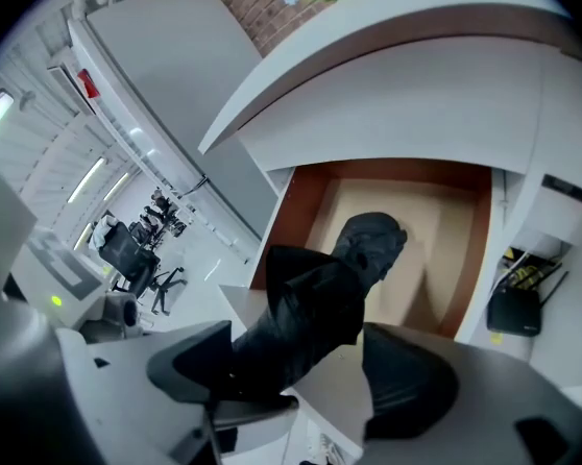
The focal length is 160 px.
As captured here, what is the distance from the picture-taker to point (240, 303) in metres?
0.21

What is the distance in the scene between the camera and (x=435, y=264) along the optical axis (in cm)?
16.5

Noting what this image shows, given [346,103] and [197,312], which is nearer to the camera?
[346,103]

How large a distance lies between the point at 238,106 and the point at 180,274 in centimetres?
222.1

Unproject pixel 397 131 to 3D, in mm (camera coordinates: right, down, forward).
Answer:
(77, -75, 91)

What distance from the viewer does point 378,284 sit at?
21.0 cm

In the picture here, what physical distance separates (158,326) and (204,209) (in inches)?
72.27

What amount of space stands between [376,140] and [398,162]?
0.439 ft

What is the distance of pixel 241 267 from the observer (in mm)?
1299

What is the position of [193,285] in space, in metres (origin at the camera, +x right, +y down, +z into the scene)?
(-1.061, 0.557, 1.498)

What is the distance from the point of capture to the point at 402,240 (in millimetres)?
162

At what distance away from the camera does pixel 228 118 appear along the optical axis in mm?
109

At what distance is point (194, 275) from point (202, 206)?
142.0 centimetres

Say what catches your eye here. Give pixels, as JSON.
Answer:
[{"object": "black router", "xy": [514, 303]}]

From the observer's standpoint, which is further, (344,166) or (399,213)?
(344,166)

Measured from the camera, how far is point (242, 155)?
1.734 ft

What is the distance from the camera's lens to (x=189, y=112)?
0.38m

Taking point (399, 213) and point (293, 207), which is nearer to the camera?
point (399, 213)
